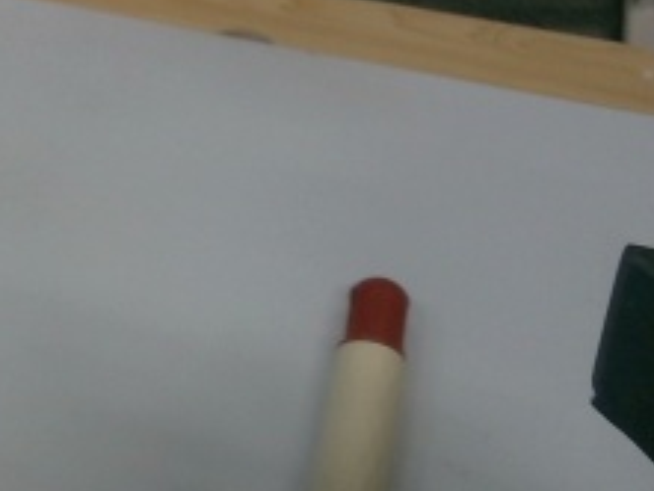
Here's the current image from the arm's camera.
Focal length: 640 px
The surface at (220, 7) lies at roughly 40.8 centimeters from the camera.
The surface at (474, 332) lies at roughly 25.3 centimeters from the camera.
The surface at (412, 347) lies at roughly 24.5 centimeters from the camera.
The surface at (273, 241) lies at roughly 26.9 centimeters from the camera.
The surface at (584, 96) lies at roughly 38.3 centimeters from the camera.
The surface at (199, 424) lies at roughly 21.5 centimeters from the camera.
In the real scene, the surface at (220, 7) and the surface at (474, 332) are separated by 27.2 centimeters, point to point.
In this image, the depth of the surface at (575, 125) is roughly 33.5 centimeters.
